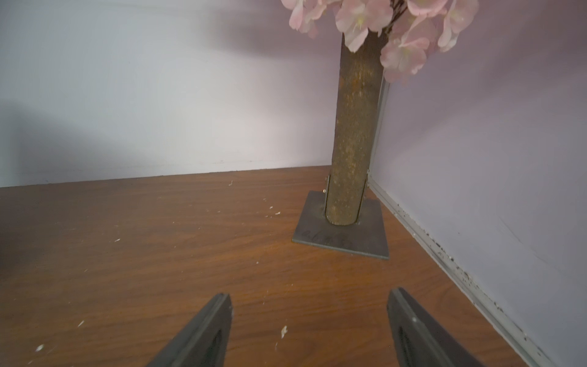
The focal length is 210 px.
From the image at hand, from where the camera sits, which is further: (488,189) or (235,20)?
(235,20)

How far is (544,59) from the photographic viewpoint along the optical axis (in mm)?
221

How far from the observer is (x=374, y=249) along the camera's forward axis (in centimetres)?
30.2

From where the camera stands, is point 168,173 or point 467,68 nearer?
point 467,68

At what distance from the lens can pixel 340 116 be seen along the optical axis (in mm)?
265

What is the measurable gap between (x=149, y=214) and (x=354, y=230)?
0.362m

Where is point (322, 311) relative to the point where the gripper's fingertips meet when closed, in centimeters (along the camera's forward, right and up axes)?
(13.0, 2.2, -7.9)

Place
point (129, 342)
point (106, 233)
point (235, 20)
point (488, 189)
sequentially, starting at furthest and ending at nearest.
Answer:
point (235, 20) > point (106, 233) > point (488, 189) > point (129, 342)

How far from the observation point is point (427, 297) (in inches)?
9.66

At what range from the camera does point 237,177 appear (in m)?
0.496

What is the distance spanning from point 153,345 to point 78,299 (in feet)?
0.415

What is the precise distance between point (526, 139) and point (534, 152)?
1.6 cm

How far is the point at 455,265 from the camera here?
1.093 ft

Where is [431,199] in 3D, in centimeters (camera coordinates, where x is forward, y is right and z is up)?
(38.3, 24.2, -2.6)

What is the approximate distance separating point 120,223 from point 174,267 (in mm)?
167

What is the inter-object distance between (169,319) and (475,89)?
1.555ft

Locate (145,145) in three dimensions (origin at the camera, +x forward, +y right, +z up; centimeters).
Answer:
(45.6, -34.8, 8.2)

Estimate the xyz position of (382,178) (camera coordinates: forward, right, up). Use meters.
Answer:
(0.525, 0.207, 0.014)

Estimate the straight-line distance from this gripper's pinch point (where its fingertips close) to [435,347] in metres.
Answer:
0.052

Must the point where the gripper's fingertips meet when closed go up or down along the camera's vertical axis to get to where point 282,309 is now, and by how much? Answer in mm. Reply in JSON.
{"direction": "down", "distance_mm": 78}

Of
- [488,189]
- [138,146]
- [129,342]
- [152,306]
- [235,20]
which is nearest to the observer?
[129,342]

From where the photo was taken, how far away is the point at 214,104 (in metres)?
0.452

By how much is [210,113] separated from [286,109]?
17.3 cm

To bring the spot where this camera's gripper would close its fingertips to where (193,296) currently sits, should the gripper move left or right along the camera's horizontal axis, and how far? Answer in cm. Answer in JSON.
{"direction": "left", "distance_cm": 12.6}

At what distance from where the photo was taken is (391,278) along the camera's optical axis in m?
0.265

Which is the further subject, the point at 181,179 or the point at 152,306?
the point at 181,179

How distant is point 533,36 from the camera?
0.750 ft
